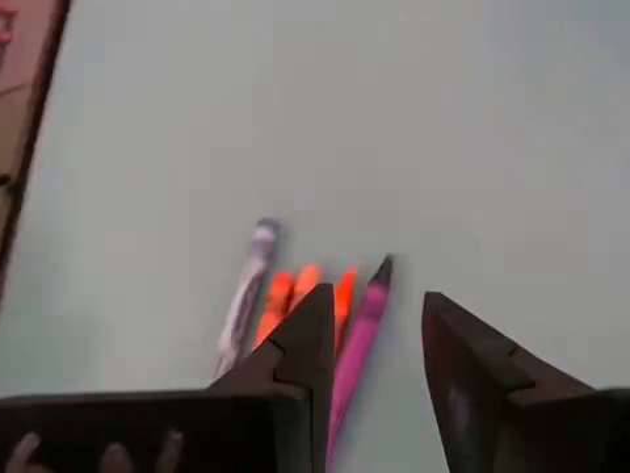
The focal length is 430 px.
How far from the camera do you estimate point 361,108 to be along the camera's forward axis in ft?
0.539

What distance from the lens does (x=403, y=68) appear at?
0.163 m

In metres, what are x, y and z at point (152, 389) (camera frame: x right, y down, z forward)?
(-0.060, 0.057, 0.162)

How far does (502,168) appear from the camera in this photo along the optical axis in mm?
142

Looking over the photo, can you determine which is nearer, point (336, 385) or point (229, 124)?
point (336, 385)

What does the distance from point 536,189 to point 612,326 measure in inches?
1.88

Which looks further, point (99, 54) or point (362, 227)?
point (99, 54)

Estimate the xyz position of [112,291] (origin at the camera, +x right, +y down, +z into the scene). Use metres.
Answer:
(-0.082, 0.022, 0.179)

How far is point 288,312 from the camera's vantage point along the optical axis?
15.0 cm

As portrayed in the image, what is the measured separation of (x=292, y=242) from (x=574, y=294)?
0.314 ft

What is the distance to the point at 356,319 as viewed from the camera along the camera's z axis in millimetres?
141

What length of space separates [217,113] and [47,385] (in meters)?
0.130

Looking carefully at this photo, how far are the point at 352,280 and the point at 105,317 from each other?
103 millimetres

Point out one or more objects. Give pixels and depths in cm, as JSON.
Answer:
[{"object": "purple crayon", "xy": [360, 338], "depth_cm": 13.7}]

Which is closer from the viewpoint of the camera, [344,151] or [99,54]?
[344,151]

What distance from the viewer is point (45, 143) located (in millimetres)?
212

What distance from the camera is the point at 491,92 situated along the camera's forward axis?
0.491ft

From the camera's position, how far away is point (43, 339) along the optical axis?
183 millimetres
